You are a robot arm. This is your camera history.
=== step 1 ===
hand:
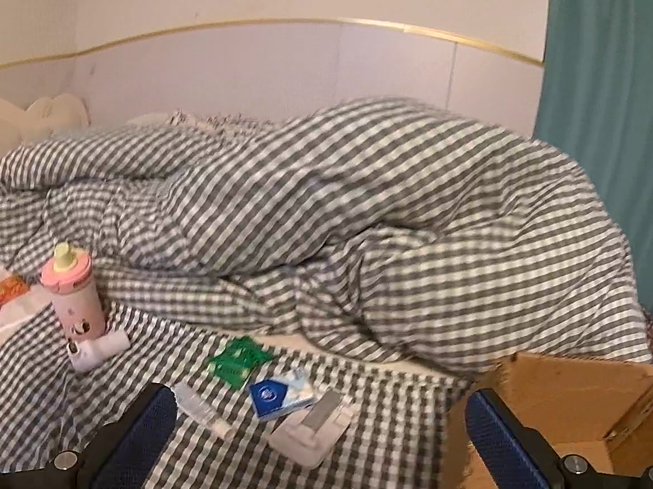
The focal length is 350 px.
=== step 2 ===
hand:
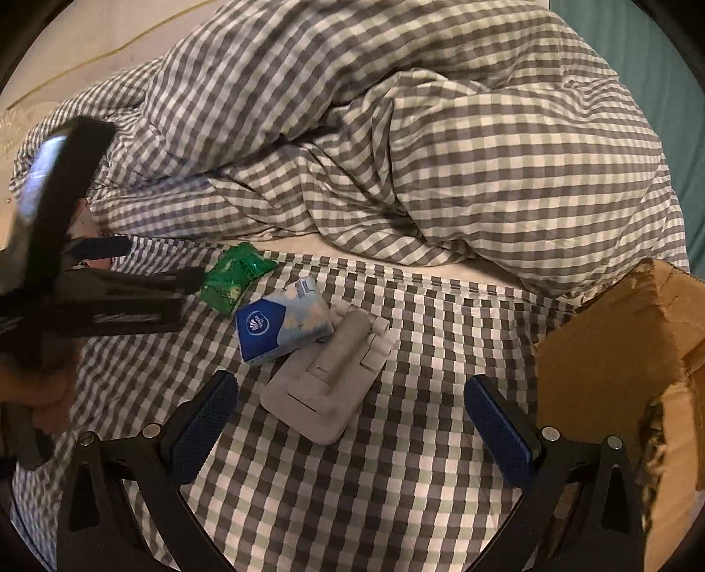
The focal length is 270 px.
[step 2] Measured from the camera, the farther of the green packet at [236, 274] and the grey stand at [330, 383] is the green packet.
